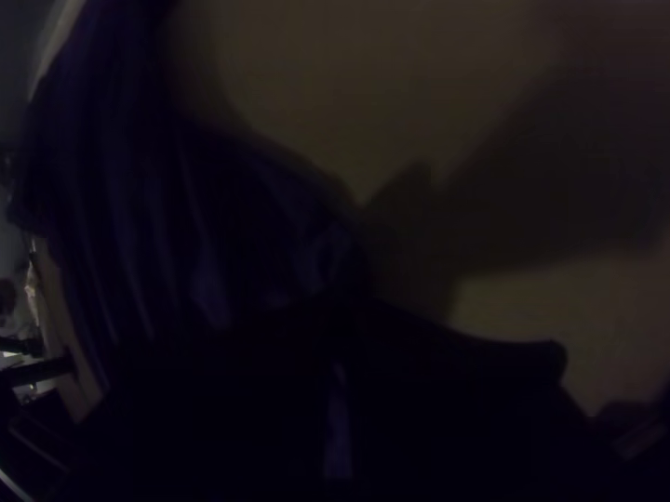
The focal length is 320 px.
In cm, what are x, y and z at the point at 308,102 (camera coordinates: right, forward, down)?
(-1.2, 12.5, -6.2)

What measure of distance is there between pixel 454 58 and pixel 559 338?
11.1cm

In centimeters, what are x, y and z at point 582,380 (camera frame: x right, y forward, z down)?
(9.4, 8.9, 5.4)

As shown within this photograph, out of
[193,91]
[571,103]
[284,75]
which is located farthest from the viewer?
[193,91]

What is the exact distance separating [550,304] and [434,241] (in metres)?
0.050

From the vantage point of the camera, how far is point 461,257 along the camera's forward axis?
10.6 centimetres

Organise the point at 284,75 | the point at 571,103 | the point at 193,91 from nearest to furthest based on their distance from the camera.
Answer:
the point at 571,103 < the point at 284,75 < the point at 193,91

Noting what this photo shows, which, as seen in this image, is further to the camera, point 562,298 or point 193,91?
point 193,91

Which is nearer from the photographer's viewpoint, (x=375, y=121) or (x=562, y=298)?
(x=562, y=298)

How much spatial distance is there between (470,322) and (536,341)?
0.090 feet

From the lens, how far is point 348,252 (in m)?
0.106

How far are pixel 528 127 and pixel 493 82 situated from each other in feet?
0.068

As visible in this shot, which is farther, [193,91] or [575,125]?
[193,91]

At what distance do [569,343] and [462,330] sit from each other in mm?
43

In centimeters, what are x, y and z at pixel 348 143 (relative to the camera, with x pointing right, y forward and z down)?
(0.5, 11.9, -4.2)

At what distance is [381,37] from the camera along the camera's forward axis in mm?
107

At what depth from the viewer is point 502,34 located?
86 millimetres

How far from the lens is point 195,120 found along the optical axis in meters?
0.137

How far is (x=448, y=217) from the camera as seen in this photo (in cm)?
10.6

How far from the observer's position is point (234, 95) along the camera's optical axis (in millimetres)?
142

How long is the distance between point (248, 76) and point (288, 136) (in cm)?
4.3

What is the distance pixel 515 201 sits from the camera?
0.313 feet

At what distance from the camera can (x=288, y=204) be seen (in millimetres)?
105
